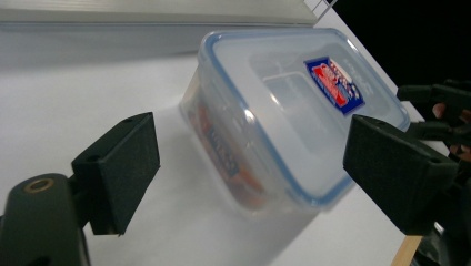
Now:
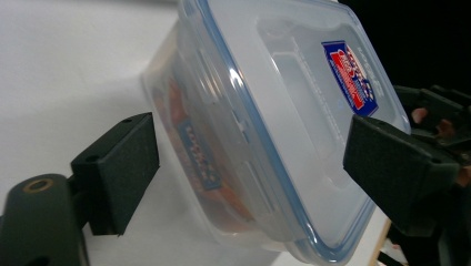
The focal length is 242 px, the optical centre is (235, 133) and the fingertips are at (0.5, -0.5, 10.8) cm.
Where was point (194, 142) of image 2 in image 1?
[218, 142]
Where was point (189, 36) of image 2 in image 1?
[205, 73]
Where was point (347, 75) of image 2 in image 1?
[329, 82]
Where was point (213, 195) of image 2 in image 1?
[236, 179]
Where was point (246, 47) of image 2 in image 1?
[242, 74]
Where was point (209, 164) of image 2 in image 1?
[229, 156]
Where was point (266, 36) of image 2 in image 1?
[256, 66]
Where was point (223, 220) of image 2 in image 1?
[246, 198]
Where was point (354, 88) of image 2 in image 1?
[337, 90]
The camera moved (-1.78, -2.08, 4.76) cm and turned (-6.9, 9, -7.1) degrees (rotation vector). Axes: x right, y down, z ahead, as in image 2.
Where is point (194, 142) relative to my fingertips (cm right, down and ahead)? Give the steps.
Match in image 1: (218, 142)
Lens distortion: small
With the camera's turn undone = (218, 142) rotated by (6.9, -9, 7.1) degrees = (180, 108)
Parallax in y = 108 − 142 = -34 px
Pixels from centre = 108 − 133 = -25 px
Depth = (focal length × move down − pixels from centre × move ahead) / parallax = (242 × (-2.08) − (-25) × 4.76) / (-34) = (-503.36 − (-119)) / (-34) = -384.36 / (-34) = 11.3 cm
Right of the camera = (x − centre x) × depth / focal length = (194 − 235) × 11.3 / 242 = -1.9 cm
Down from the camera = (y − centre y) × depth / focal length = (142 − 133) × 11.3 / 242 = 0.4 cm
From the fingertips = (right, down, depth) − fingertips = (-1.9, 0.4, 11.3) − (0.5, -0.5, 10.8) = (-2.4, 0.9, 0.5) cm
Is that point where the fingertips would close? maybe
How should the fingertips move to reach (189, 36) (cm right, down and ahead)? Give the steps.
Match in image 1: (205, 73)
Lens distortion: small
With the camera's turn undone = (205, 73) rotated by (6.9, -9, 7.1) degrees = (174, 33)
Parallax in x = 174 − 189 = -15 px
Pixels from centre = 174 − 235 = -61 px
Depth = (focal length × move right − pixels from centre × move ahead) / parallax = (242 × (-1.78) − (-61) × 4.76) / (-15) = (-430.76 − (-290.36)) / (-15) = -140.4 / (-15) = 9.4 cm
Right of the camera = (x − centre x) × depth / focal length = (189 − 235) × 9.4 / 242 = -1.8 cm
Down from the camera = (y − centre y) × depth / focal length = (36 − 133) × 9.4 / 242 = -3.8 cm
From the fingertips = (right, down, depth) − fingertips = (-1.8, -3.8, 9.4) − (0.5, -0.5, 10.8) = (-2.3, -3.3, -1.4) cm
Is that point where the fingertips would close? no
